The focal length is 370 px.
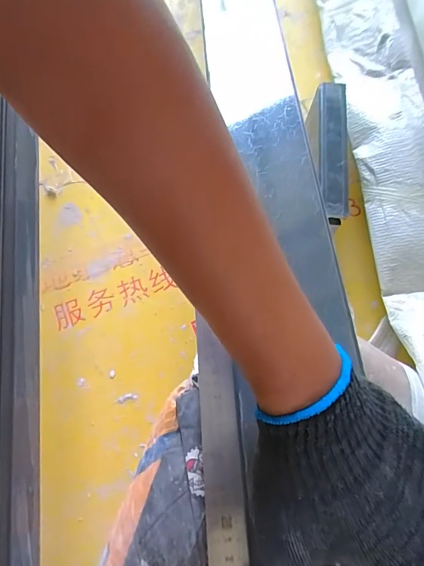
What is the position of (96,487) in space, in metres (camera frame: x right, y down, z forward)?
(-0.149, 0.263, 0.471)

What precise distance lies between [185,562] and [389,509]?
15.4cm

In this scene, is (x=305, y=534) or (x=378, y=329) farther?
(x=378, y=329)

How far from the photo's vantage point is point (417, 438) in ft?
0.682

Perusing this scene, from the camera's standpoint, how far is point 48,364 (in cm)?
50.7

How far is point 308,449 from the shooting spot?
18.0cm

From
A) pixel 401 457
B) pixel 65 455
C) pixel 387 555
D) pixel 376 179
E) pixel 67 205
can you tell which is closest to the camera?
pixel 387 555

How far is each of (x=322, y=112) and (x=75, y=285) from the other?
443mm

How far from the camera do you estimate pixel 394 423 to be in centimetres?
20.7

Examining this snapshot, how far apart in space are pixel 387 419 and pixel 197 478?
0.474ft

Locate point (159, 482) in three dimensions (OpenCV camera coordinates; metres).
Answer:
(-0.041, 0.154, 0.283)

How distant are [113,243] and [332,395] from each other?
0.451 metres

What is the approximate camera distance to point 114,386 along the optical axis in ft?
1.662

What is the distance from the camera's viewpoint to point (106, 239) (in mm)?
566

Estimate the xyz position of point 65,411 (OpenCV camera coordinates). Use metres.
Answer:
(-0.196, 0.172, 0.489)

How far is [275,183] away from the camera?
1.089ft

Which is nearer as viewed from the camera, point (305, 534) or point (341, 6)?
point (305, 534)

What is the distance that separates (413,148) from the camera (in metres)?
0.505

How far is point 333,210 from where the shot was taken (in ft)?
1.586

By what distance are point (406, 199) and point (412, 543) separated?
1.439 ft

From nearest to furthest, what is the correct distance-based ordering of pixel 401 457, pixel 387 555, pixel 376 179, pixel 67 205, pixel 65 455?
pixel 387 555 < pixel 401 457 < pixel 65 455 < pixel 376 179 < pixel 67 205

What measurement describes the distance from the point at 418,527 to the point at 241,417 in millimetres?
113

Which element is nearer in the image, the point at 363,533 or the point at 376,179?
the point at 363,533
